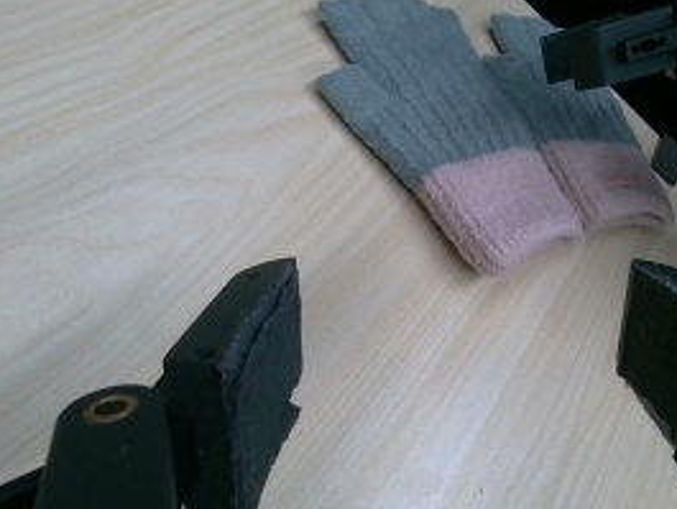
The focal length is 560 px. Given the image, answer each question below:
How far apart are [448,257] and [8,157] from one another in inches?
6.26

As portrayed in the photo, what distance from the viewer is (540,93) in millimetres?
304

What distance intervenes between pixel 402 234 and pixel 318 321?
0.187ft

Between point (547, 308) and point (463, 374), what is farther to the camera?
point (547, 308)

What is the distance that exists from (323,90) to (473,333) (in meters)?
0.12

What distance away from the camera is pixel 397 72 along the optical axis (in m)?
0.26

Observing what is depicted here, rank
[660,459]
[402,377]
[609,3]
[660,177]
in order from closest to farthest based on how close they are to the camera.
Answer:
[402,377], [660,459], [660,177], [609,3]

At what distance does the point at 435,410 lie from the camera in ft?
0.65

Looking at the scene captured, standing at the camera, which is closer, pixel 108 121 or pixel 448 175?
pixel 108 121

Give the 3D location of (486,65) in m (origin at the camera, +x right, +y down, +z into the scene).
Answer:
(0.081, -0.104, 0.296)

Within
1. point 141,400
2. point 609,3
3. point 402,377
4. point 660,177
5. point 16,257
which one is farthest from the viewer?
point 609,3

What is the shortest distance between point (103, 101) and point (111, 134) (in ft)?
0.05

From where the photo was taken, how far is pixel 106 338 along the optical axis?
171 mm

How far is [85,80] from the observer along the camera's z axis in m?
0.21

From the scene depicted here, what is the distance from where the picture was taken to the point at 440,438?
0.637 feet

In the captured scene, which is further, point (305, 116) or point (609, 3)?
point (609, 3)

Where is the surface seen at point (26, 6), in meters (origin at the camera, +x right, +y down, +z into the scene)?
(-0.109, -0.088, 0.214)

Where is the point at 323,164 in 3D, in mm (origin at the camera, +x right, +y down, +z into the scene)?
(-5, -37, 232)

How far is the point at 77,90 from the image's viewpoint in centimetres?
20.6

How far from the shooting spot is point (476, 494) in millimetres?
189

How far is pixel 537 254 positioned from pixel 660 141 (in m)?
0.17

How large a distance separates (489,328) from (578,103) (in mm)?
167

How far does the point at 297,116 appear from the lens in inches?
9.41
